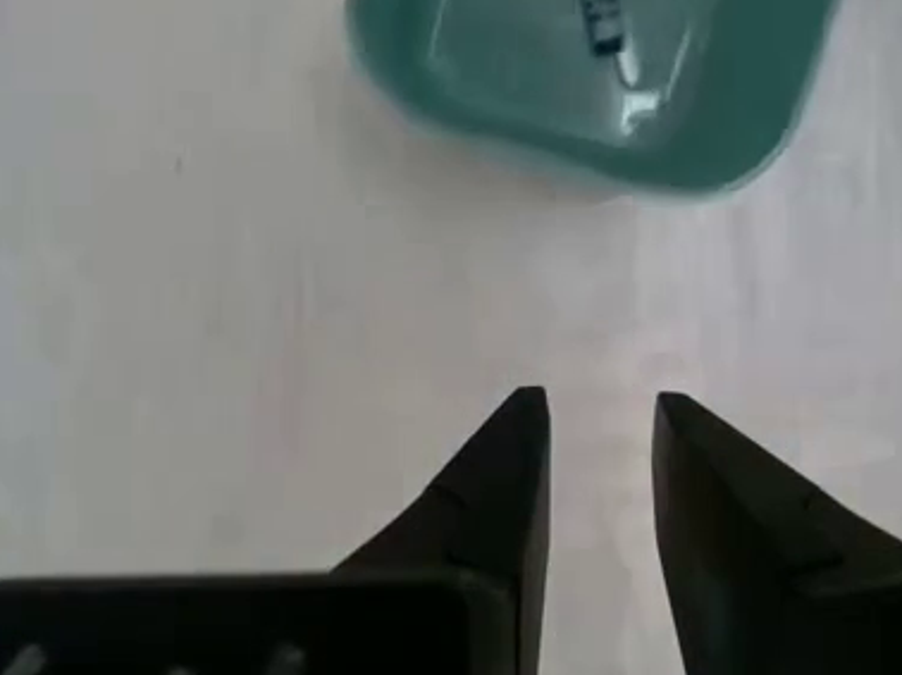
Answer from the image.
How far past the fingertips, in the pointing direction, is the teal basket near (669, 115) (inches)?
approx. 5.2 in

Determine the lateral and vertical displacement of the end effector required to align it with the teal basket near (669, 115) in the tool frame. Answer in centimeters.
right: 2.9 cm; up: 2.7 cm

